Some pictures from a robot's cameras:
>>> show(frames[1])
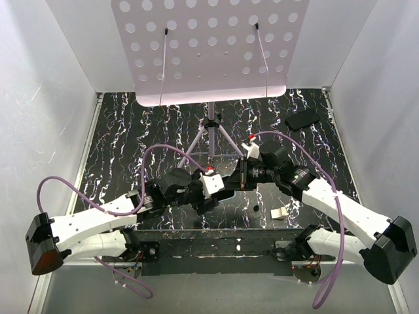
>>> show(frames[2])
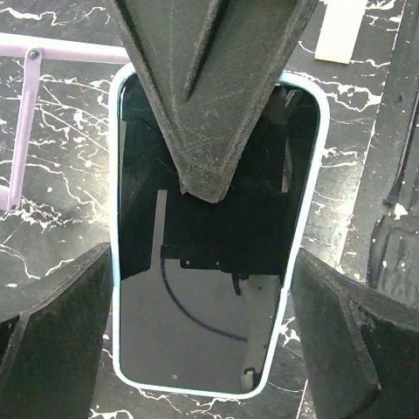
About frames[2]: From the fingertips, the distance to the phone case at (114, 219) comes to 4.1 cm.
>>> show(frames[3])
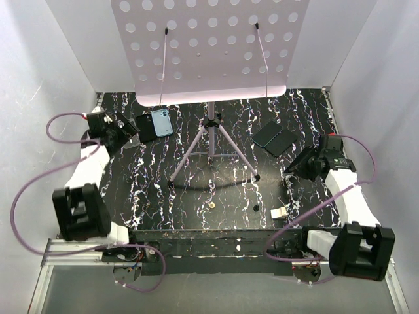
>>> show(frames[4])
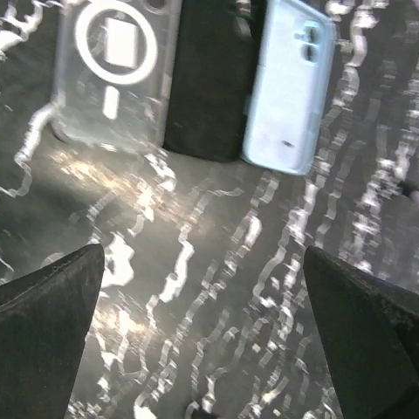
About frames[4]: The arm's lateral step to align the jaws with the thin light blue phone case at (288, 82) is 7.7 cm right.
